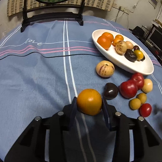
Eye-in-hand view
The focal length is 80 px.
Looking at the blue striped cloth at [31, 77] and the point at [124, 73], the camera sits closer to the blue striped cloth at [31, 77].
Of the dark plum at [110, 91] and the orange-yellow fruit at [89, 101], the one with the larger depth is the dark plum.
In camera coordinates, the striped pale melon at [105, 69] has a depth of 149 millimeters.
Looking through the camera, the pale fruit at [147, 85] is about 143 millimeters away.
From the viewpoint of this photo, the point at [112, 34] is 284 millimeters away.
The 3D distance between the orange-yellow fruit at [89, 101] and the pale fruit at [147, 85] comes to 160 millimeters.
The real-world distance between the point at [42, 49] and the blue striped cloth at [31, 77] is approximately 101 millimeters.
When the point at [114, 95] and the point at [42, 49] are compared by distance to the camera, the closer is the point at [114, 95].
